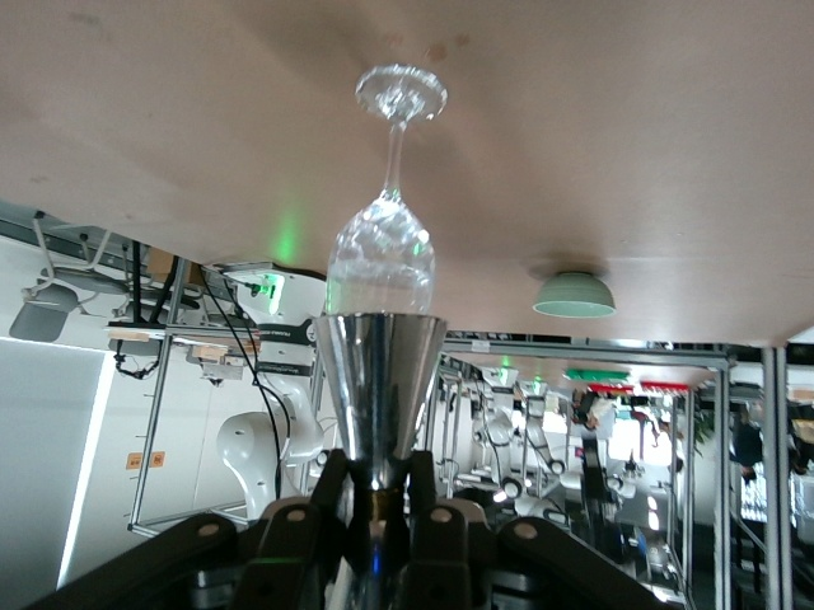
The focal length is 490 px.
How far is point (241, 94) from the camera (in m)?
0.399
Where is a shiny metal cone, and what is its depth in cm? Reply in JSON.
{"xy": [379, 356], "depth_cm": 13.4}
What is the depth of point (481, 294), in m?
1.037
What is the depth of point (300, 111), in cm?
41.6
